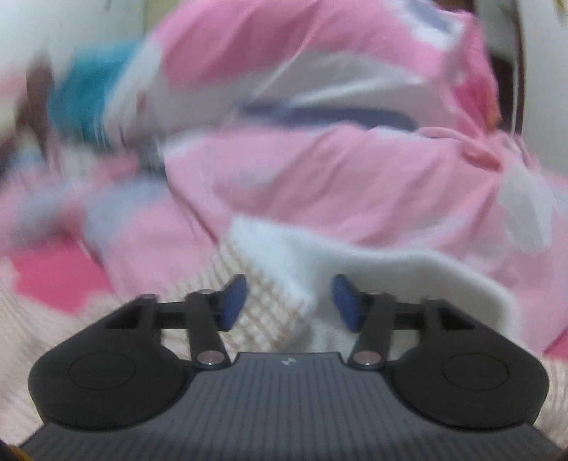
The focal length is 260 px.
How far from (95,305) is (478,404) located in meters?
0.29

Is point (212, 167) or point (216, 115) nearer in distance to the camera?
point (212, 167)

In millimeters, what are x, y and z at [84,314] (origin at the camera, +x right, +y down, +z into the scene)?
(-206, 100, 193)

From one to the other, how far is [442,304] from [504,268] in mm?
191

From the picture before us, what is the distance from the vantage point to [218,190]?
313 mm

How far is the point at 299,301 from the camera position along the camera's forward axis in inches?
6.97

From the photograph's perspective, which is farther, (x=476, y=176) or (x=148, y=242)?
(x=148, y=242)

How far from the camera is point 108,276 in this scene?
293 millimetres

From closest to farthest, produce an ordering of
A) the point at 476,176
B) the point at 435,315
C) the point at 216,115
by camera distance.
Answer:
1. the point at 435,315
2. the point at 476,176
3. the point at 216,115

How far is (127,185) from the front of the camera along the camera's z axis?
36.9 cm

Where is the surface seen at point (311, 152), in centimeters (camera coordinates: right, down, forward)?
(2.4, -7.0, 28.2)

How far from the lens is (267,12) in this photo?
28.8cm

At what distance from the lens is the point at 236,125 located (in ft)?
1.17

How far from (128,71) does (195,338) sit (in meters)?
0.54

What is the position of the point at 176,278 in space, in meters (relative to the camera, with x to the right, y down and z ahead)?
(-0.111, 0.062, 0.240)

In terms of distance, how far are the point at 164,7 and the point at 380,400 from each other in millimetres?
2234

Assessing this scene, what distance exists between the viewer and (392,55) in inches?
10.77

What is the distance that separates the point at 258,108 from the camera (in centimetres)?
35.1

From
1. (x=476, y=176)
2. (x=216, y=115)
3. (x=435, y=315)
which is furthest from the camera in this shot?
(x=216, y=115)

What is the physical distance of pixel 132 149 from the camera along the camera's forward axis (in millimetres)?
442

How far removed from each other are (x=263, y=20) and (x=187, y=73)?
0.14m

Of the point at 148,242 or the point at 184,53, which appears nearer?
the point at 148,242
